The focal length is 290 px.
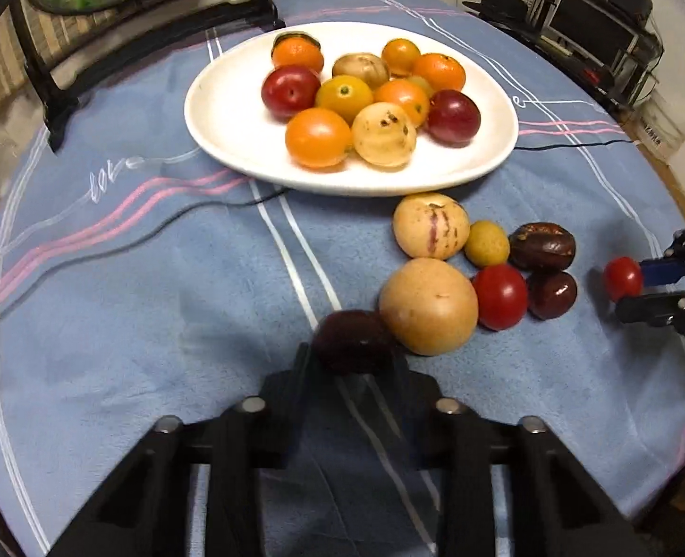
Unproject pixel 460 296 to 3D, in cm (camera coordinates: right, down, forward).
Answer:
(5.0, 0.8, 11.6)

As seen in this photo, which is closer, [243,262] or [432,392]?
[432,392]

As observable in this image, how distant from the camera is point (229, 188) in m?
0.165

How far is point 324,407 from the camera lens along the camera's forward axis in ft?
0.388

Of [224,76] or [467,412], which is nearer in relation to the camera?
[467,412]

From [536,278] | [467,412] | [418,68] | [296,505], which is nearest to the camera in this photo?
[467,412]

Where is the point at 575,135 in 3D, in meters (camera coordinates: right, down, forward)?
(0.257, -0.158, 0.212)

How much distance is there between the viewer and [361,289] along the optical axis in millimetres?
142

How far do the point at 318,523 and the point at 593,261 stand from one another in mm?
235

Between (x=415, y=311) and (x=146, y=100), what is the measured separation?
0.329 meters

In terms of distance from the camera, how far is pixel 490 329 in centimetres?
13.6

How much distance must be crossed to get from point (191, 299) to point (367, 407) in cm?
10.0

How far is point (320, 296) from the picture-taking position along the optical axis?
0.139 metres

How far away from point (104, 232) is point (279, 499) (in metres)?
0.193

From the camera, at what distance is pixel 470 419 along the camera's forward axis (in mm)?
69

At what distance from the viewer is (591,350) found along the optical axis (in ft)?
0.416

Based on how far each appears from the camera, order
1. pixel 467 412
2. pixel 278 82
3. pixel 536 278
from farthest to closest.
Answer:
pixel 278 82
pixel 536 278
pixel 467 412

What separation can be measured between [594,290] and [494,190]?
0.102 meters

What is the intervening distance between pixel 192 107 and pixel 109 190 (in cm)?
9.0

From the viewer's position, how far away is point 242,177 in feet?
0.554

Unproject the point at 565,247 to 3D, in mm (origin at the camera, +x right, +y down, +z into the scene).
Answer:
(121, -17, 122)

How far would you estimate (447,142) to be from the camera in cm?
18.1
